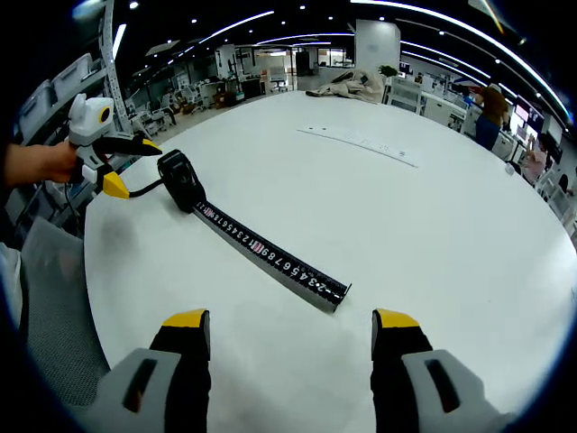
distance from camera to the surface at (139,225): 25.7 cm.
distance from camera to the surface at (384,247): 20.6 cm.
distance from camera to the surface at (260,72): 429.5 cm.
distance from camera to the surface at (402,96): 202.6 cm.
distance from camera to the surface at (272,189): 28.6 cm.
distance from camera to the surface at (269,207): 26.0 cm.
